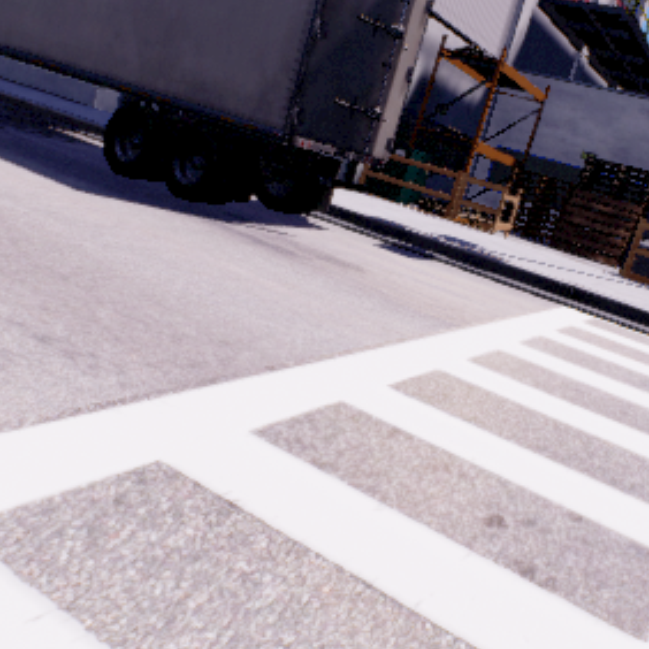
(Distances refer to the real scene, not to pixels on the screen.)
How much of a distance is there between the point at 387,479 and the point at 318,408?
760 mm

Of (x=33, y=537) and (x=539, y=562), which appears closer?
(x=33, y=537)

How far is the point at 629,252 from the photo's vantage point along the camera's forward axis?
1507cm

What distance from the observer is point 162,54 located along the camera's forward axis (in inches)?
411

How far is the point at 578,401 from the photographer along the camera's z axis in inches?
220

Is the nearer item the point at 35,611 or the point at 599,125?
the point at 35,611

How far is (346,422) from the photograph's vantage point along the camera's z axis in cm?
396

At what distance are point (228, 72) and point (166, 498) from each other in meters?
8.08

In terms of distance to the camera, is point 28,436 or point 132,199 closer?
point 28,436

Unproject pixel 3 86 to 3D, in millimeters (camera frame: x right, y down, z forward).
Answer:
(-8328, -6318, 19838)

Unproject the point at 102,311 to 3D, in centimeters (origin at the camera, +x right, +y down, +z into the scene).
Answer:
(-134, -9, 470)

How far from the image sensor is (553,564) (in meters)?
3.03

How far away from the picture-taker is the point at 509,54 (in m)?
23.4

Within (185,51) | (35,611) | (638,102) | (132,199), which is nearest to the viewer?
(35,611)

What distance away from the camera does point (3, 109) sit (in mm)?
16354

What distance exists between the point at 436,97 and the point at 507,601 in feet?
64.8

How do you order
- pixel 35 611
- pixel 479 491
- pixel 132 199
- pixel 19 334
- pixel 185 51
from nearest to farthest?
pixel 35 611 < pixel 479 491 < pixel 19 334 < pixel 132 199 < pixel 185 51

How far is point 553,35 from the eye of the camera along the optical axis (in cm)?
2671

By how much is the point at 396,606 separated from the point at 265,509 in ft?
2.13

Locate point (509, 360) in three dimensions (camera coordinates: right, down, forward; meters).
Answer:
(1.63, 0.30, 6.31)

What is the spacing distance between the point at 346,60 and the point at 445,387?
583cm

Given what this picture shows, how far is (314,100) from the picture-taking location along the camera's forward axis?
9368 millimetres

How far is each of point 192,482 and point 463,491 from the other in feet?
4.26
